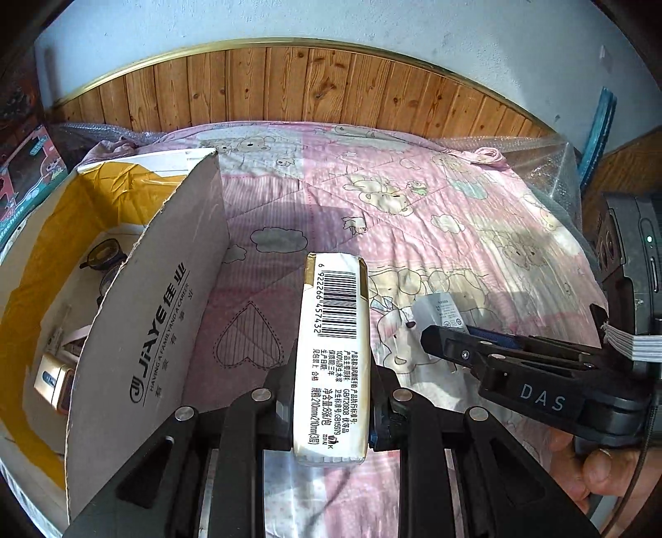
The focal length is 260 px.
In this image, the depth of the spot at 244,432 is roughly 61 millimeters.
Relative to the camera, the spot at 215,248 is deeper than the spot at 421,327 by 55 millimeters.
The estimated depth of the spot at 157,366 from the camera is 133 millimeters.
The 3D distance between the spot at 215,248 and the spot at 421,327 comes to 194 millimeters.
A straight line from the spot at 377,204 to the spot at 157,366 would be 346 millimeters long.
